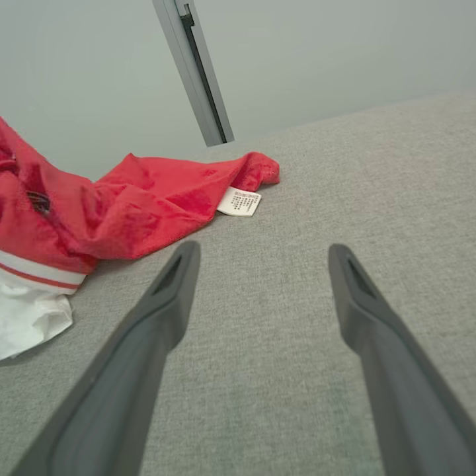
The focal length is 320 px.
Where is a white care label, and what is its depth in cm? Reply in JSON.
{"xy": [238, 201], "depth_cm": 26.1}
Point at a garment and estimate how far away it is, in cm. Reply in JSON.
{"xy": [137, 205], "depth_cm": 24.0}
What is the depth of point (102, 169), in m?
0.729
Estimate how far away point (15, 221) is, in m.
0.204
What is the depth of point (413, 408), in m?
0.059
